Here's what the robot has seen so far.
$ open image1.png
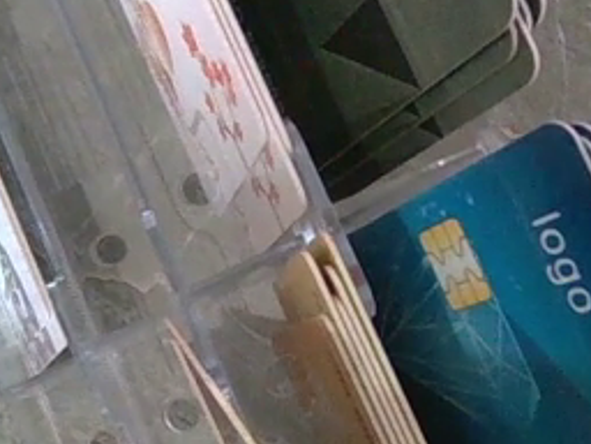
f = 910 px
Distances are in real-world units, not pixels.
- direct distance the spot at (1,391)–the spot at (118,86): 7.6 cm
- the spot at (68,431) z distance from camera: 20.8 cm
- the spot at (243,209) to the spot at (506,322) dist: 4.7 cm
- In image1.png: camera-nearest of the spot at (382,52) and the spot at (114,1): The spot at (382,52)
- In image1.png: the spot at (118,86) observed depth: 21.3 cm
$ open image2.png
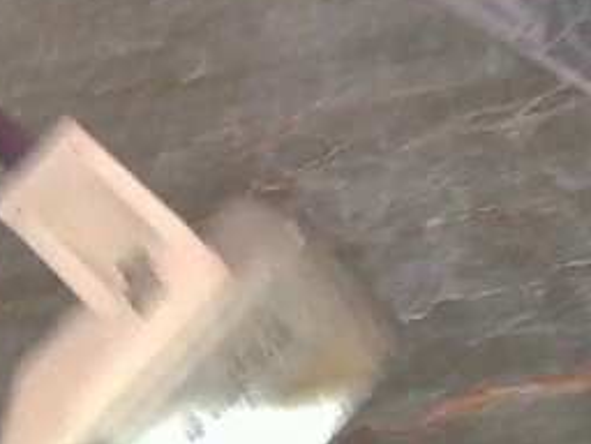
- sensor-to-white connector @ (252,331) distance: 12.2 cm
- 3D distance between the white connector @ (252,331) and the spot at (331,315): 1.1 cm
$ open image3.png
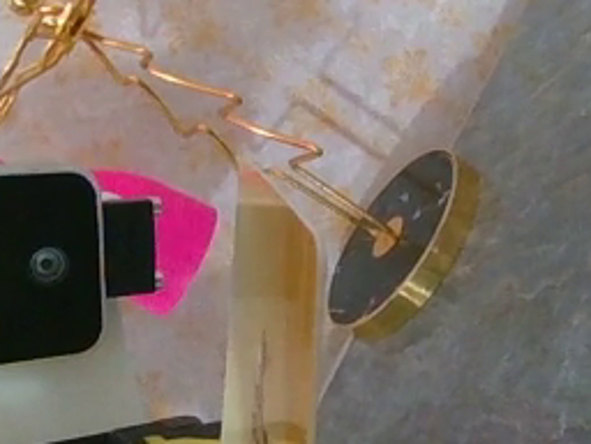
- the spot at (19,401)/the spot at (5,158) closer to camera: The spot at (19,401)
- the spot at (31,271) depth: 19.7 cm
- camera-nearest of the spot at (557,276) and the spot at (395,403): The spot at (557,276)
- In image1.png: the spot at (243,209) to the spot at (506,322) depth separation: 2.9 cm
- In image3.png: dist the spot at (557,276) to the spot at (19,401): 35.3 cm
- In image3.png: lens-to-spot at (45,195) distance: 19.7 cm
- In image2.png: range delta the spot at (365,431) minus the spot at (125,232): 11.4 cm
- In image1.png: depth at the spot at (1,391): 21.0 cm
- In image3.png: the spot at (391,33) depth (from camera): 79.8 cm
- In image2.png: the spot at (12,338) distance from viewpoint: 31.5 cm
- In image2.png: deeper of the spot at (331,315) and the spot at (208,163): The spot at (208,163)
